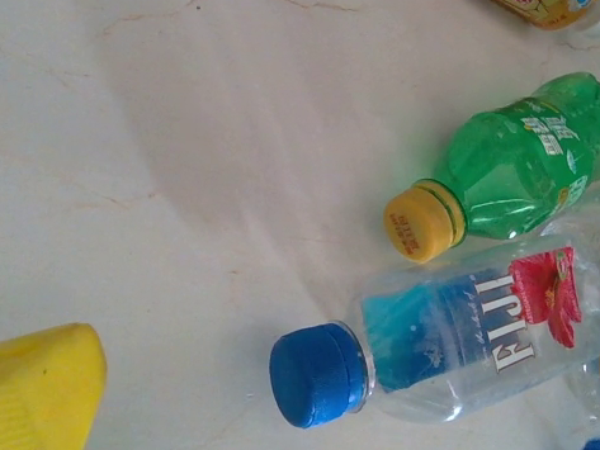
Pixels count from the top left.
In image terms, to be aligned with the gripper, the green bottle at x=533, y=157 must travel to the left.
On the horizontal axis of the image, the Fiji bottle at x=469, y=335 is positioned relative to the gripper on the right.
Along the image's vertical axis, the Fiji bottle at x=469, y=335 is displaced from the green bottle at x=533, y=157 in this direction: down.
